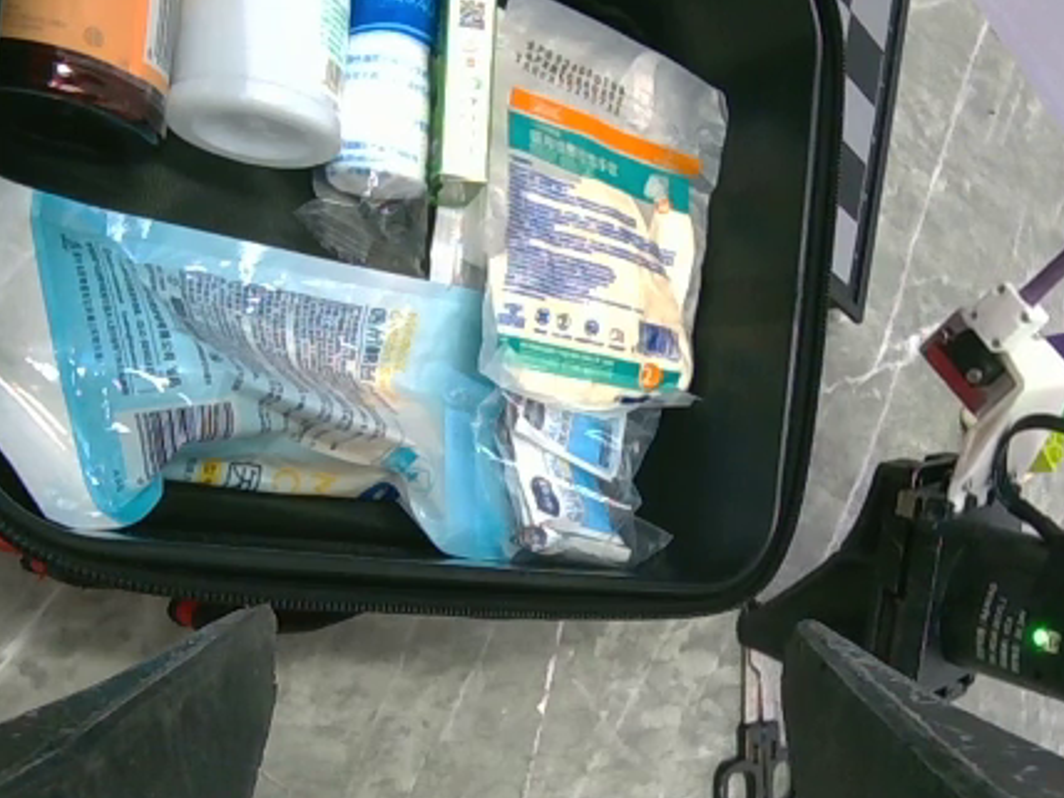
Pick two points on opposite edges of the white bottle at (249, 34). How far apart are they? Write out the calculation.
Real size ≈ 4.0 cm
Opposite edges: (182, 28), (345, 44)
Apparent size = sqrt((345 - 182)^2 + (44 - 28)^2) = 164 px
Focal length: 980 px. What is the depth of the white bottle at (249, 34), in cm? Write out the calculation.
Distance from the camera = focal length * real size / apparent size = 980 * 4.0 / 164 = 23.9 cm
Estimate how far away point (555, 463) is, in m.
0.32
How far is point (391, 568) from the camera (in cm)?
23.3
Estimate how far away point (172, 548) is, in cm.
20.2
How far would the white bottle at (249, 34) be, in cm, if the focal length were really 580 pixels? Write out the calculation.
Distance from the camera = focal length * real size / apparent size = 580 * 4.0 / 164 = 14.1 cm
